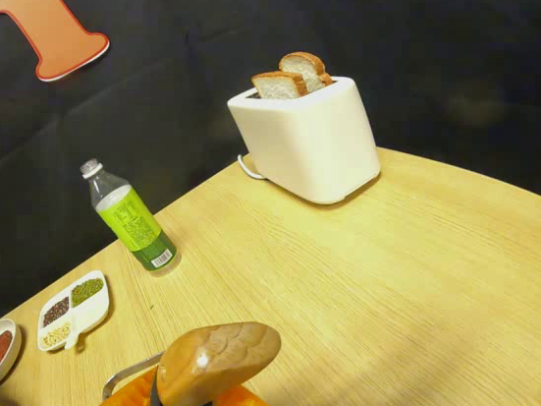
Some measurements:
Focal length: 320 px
Q: how far away is the green-labelled bottle near (132, 218) from the camera in this shot
Tell me briefly.
A: The camera is separated from the green-labelled bottle near (132, 218) by 0.396 m.
Q: how far away is the table near (428, 282) from the camera in this shot
Tell me briefly.
A: The camera is separated from the table near (428, 282) by 0.284 m.
Q: how far away is the point at (266, 18) from the camera in this shot
Tell me briefly.
A: The camera is separated from the point at (266, 18) by 0.682 m.
Q: how far away is the wooden spoon near (220, 360) from the camera in this shot
Tell me briefly.
A: The camera is separated from the wooden spoon near (220, 360) by 0.088 m.
Q: how far away is the white toaster near (305, 135) from the camera in this shot
Tell me briefly.
A: The camera is separated from the white toaster near (305, 135) by 0.371 m.
